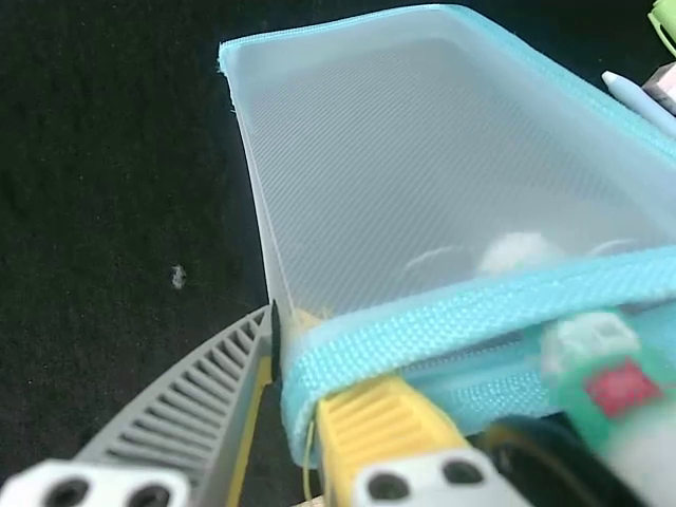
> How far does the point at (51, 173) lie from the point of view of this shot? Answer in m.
around 0.272 m
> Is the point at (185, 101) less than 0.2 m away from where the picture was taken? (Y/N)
N
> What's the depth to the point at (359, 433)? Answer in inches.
around 3.4 in
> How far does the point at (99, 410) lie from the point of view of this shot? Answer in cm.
around 28.0 cm
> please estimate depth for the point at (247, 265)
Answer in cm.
around 27.4 cm
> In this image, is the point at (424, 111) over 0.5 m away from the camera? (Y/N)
N
